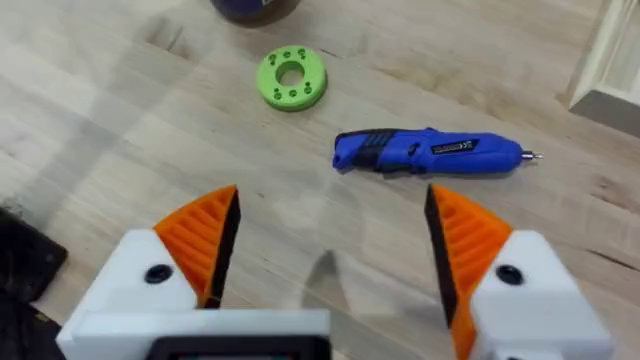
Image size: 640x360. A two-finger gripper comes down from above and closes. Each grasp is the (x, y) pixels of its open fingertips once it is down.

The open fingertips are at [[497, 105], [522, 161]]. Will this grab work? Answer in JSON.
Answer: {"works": false, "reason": "slips"}

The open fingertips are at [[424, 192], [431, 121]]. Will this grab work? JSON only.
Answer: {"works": true}

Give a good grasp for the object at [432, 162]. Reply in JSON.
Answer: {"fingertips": [[420, 127], [421, 185]]}

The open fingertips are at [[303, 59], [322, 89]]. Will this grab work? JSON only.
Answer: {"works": false, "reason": "too_narrow"}

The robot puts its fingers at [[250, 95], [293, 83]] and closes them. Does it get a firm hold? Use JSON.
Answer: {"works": true}

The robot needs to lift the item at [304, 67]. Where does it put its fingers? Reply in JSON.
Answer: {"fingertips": [[294, 81], [332, 67]]}

